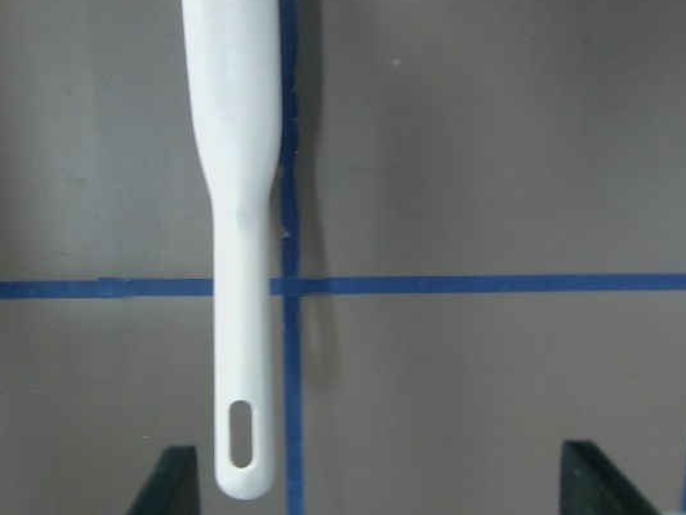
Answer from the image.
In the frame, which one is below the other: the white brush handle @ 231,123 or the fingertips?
the fingertips

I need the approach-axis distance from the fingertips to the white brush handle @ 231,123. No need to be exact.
roughly 100 millimeters

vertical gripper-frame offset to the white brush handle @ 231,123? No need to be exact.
up: 99 millimeters

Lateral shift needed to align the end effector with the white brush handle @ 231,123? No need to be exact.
left: 54 millimeters

